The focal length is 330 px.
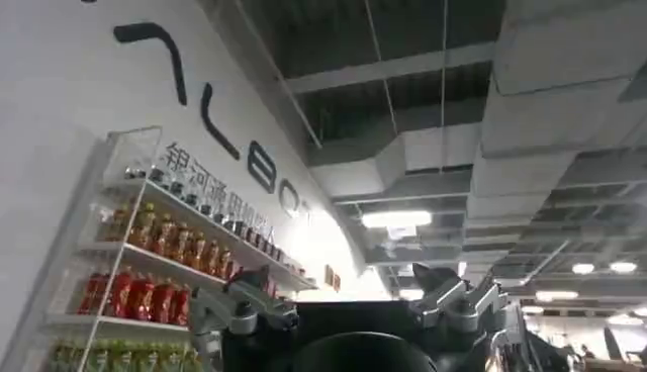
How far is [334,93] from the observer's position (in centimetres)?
158.6

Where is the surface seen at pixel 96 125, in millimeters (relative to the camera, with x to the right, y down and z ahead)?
(-386, -106, 575)

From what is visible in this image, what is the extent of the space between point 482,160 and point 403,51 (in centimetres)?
62.3

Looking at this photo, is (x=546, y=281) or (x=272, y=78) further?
(x=546, y=281)

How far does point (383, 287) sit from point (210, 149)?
6.168ft

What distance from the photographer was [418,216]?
212.1 cm

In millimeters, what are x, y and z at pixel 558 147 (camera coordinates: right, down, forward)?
(971, -153, 1289)

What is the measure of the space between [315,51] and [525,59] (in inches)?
28.33

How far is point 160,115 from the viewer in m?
0.73

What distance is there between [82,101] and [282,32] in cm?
97.9

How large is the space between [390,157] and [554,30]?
33.48 inches

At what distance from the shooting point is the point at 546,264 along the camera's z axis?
216.8 centimetres

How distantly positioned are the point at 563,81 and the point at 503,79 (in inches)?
6.92

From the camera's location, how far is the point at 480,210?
1839mm

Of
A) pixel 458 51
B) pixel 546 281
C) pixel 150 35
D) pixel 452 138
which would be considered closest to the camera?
pixel 150 35

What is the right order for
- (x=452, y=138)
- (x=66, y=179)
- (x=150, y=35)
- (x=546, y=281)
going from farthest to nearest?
(x=546, y=281), (x=452, y=138), (x=150, y=35), (x=66, y=179)

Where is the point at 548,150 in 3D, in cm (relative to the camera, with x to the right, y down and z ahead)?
(94.6, -14.3, 131.2)

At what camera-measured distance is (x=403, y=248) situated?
7.929ft

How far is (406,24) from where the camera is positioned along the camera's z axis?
115.1cm

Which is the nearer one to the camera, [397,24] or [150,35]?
[150,35]

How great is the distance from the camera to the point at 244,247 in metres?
0.83

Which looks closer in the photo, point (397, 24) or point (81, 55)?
point (81, 55)

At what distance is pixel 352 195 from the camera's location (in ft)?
6.13
